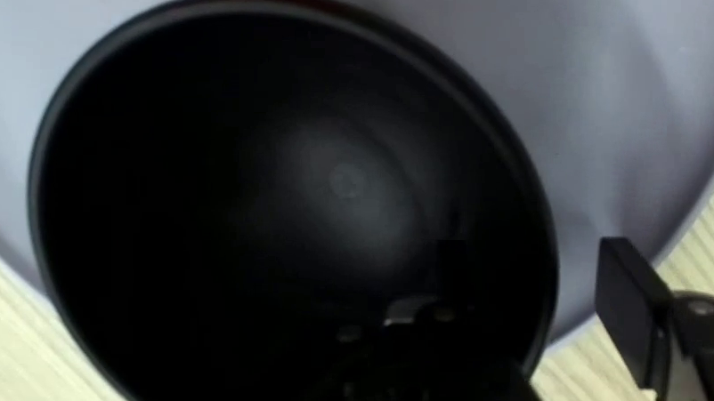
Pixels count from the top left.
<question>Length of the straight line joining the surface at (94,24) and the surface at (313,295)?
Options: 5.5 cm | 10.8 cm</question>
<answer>10.8 cm</answer>
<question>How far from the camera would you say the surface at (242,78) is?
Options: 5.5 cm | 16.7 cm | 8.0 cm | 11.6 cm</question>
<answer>16.7 cm</answer>
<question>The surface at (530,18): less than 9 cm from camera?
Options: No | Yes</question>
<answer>No</answer>
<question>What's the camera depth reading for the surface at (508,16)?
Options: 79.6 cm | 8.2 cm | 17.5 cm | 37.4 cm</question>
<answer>17.5 cm</answer>
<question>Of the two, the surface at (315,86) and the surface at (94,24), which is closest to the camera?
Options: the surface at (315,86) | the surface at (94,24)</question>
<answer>the surface at (315,86)</answer>
